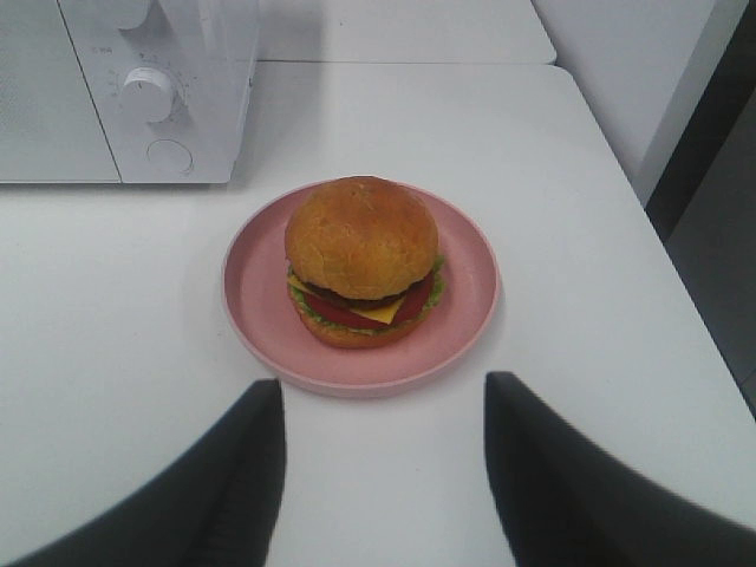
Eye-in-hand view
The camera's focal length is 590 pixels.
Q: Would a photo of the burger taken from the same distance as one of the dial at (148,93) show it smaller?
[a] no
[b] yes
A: [a]
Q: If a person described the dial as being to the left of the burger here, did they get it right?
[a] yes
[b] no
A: [a]
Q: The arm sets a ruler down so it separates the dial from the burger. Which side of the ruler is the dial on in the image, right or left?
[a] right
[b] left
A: [b]
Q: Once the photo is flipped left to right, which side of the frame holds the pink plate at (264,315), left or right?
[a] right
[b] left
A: [a]
